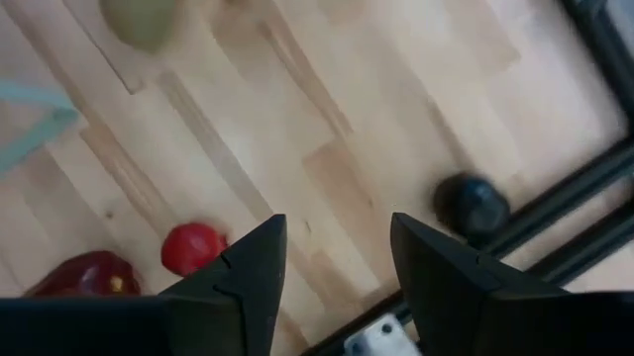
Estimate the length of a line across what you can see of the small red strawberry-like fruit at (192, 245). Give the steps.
Actual span ≈ 4.5 cm
Endpoints: (169, 269), (210, 228)
Span in the image = √((210 - 169)² + (269 - 228)²) = 58 px
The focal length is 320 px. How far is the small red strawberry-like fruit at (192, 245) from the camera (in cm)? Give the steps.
Distance from the camera = focal length · actual span / span in the image = 320 · 4.5 / 58 = 24.8 cm
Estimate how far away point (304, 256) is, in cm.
29.5
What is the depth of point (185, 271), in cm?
25.2
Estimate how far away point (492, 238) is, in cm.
26.8
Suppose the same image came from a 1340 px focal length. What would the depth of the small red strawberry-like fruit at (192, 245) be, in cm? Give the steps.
Distance from the camera = focal length · actual span / span in the image = 1340 · 4.5 / 58 = 104.0 cm
